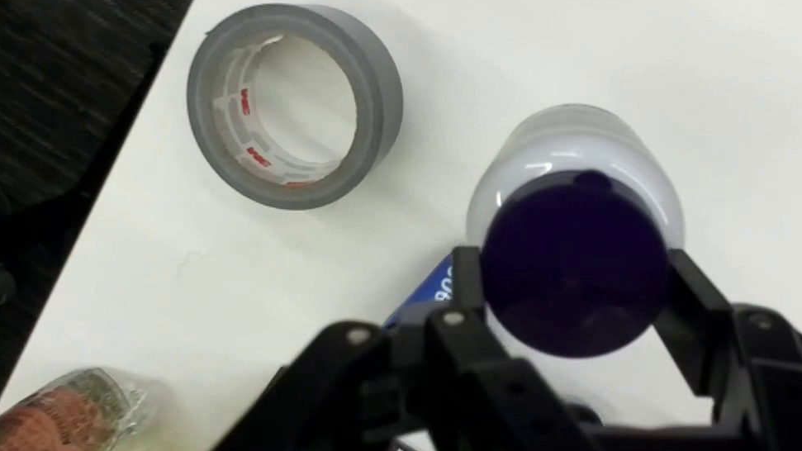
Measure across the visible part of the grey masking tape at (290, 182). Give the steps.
Real span ≈ 10.1 cm
Opposite edges: (295, 6), (295, 209)
Span in the image = 209 - 6 = 203 px
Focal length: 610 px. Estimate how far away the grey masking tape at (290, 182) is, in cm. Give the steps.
Distance = focal length × real span / span in the image = 610 × 10.1 / 203 = 30.3 cm
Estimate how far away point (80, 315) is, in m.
0.412
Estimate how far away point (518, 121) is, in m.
0.340
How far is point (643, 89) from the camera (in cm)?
32.8
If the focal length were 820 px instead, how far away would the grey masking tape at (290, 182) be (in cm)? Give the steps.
Distance = focal length × real span / span in the image = 820 × 10.1 / 203 = 40.8 cm
